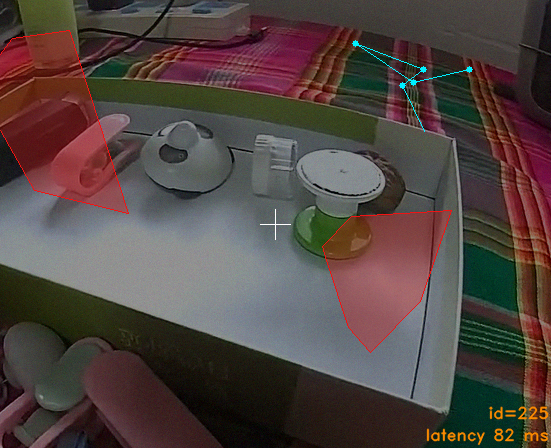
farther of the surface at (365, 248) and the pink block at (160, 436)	The surface at (365, 248).
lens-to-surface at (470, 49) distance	53.5cm.
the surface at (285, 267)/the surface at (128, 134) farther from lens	The surface at (128, 134).
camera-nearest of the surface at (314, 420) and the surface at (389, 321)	The surface at (314, 420).
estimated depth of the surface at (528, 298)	18.2cm.
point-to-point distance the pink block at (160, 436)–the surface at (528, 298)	16.4cm.
